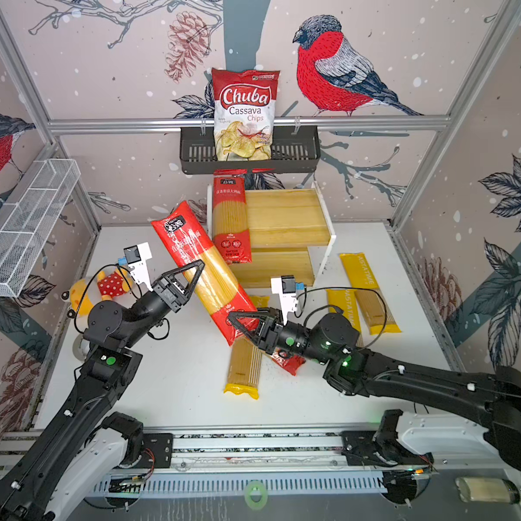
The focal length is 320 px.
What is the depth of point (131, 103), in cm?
92.7
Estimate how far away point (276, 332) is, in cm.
57.5
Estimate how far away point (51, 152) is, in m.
0.951
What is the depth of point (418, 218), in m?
1.214
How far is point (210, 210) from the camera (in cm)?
77.2
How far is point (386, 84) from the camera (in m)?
0.889
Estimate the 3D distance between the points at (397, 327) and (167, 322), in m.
0.715
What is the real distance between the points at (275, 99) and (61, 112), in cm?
62.6
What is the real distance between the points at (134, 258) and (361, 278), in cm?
78.7
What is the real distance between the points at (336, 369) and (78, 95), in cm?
96.7
